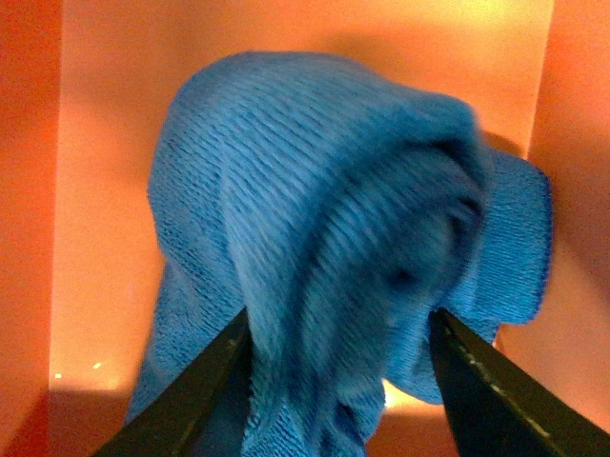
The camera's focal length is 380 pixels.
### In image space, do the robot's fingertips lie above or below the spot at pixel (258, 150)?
The robot's fingertips appear below the spot at pixel (258, 150) in the picture.

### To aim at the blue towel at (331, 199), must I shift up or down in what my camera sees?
Shift up, then it points at the blue towel.

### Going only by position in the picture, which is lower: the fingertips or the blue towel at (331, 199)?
The fingertips are lower in the picture.

